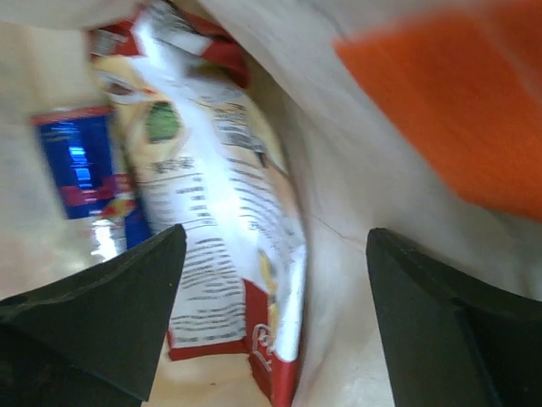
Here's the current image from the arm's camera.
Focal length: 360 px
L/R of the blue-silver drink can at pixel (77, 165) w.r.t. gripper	Left.
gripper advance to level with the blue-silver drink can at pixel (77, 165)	8.0cm.
